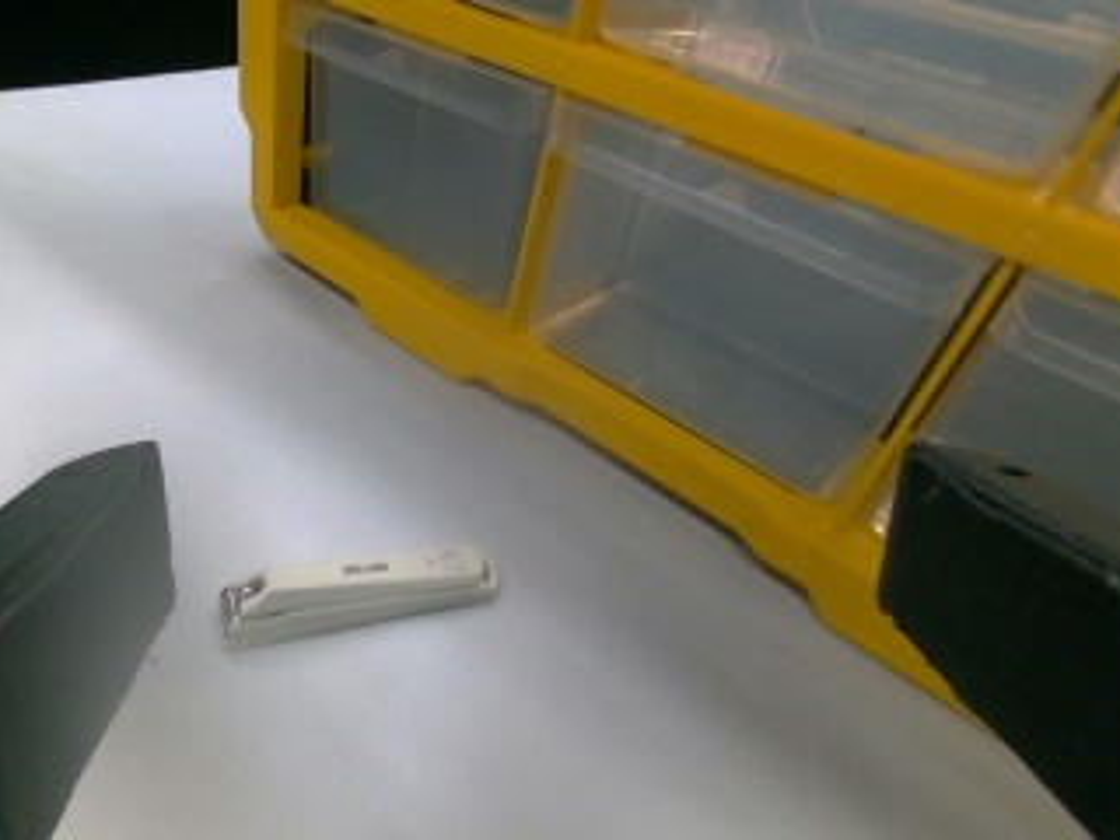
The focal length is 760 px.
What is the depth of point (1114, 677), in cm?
6.5
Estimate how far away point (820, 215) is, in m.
0.18
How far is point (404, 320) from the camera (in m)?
0.28
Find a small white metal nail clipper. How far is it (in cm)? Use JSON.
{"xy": [358, 589], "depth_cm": 18.4}
